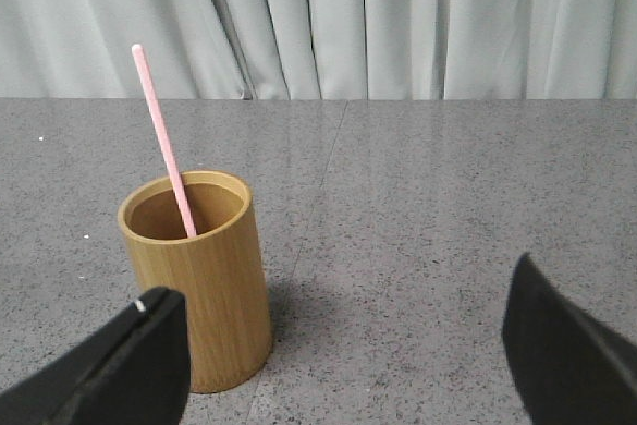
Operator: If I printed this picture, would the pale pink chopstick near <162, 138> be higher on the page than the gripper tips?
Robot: Yes.
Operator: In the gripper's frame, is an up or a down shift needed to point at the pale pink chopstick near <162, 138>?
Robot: It's down.
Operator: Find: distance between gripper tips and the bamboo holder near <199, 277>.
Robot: roughly 8.6 inches
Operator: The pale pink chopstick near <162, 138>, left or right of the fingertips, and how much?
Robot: 4.6 inches to the left, roughly.
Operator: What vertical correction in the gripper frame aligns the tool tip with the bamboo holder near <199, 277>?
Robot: It's 3.8 inches down.
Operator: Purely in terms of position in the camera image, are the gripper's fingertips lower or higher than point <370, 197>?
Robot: In the camera image, the gripper's fingertips appear lower than point <370, 197>.
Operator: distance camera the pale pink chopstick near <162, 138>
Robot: Somewhere near 14.0 inches.
